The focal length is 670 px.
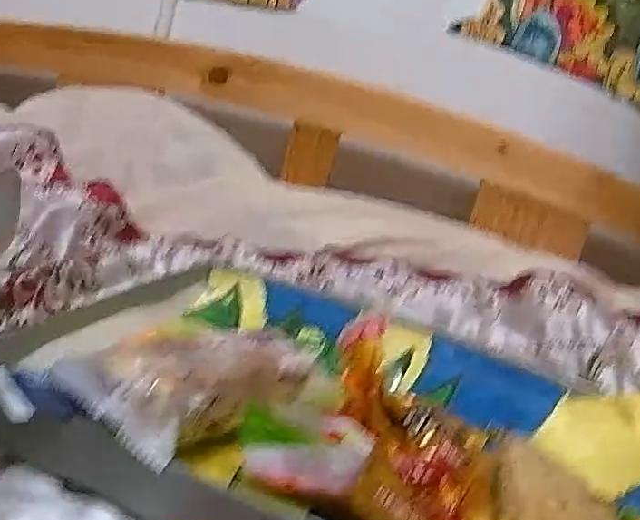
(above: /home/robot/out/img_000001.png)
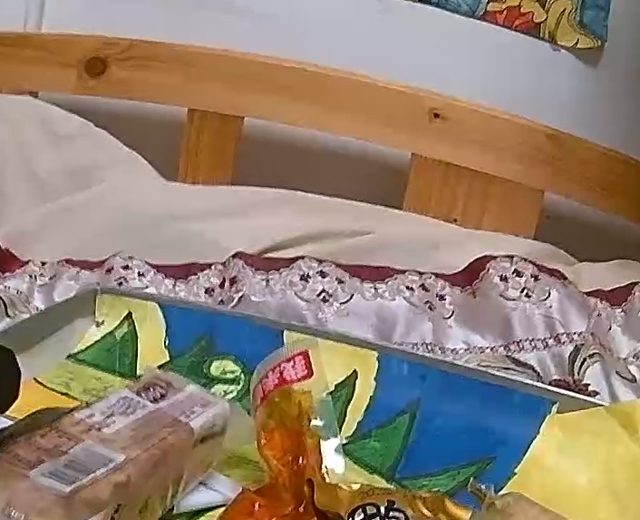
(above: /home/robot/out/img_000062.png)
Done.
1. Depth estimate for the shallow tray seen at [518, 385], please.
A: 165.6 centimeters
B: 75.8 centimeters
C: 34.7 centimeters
C
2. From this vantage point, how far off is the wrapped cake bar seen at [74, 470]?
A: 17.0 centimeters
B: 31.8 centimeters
A
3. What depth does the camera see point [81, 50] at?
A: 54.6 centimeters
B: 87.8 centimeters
A
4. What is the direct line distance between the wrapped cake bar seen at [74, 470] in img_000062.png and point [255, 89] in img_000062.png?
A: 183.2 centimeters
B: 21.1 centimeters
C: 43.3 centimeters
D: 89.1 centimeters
C
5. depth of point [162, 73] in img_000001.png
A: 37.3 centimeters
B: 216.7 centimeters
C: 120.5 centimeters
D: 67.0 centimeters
D
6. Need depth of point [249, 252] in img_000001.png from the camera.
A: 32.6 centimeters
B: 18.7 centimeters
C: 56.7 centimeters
C
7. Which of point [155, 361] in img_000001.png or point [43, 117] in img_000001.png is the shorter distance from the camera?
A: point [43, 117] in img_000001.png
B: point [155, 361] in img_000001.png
B
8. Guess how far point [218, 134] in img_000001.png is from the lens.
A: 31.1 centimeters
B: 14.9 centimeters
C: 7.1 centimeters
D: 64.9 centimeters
D
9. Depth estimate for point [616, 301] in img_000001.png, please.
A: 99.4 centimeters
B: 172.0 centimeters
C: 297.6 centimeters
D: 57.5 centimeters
D
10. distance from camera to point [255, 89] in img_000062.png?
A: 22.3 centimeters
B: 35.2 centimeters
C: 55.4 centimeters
C
